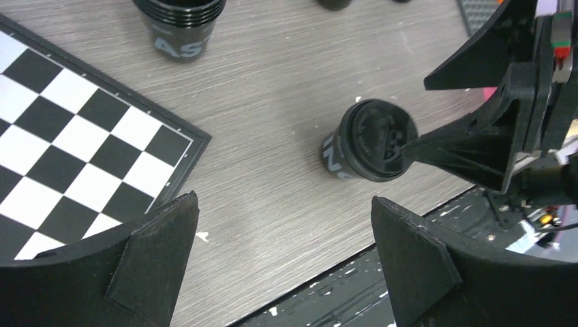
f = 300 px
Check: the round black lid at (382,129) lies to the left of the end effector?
no
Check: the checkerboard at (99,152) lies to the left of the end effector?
yes
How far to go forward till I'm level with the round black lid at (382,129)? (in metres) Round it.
about 0.14 metres
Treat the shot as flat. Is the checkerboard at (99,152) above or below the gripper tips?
above
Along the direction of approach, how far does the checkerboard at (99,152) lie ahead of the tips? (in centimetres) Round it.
about 11 centimetres
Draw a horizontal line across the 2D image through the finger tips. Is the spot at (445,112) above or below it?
above
